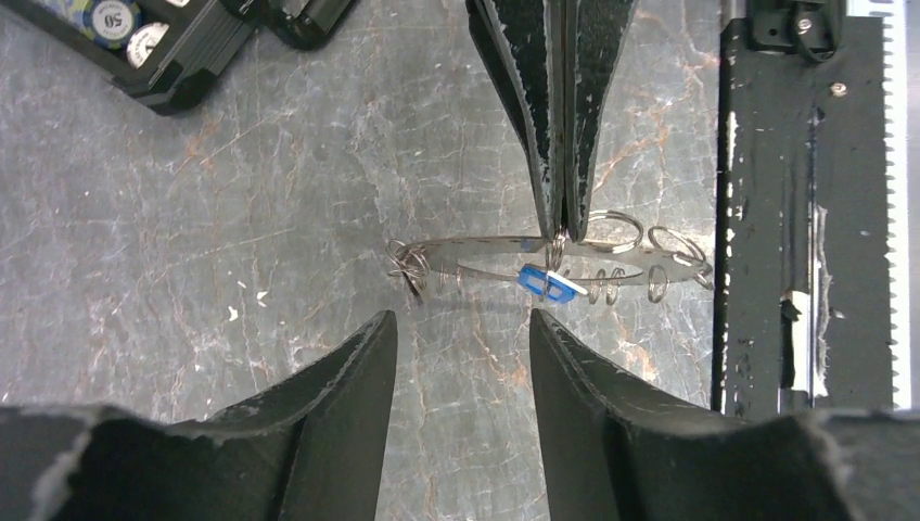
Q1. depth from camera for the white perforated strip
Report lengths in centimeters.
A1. 33.7

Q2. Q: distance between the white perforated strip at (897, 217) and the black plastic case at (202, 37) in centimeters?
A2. 51.1

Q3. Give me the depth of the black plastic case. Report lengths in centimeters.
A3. 32.3

